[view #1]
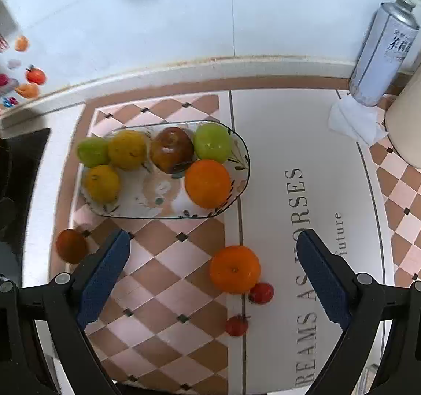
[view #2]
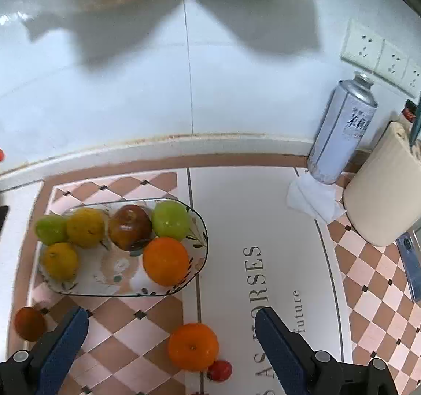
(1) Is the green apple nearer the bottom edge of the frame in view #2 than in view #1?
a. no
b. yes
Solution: b
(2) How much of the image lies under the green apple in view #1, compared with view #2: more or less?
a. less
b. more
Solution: b
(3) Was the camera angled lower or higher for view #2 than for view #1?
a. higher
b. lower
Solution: a
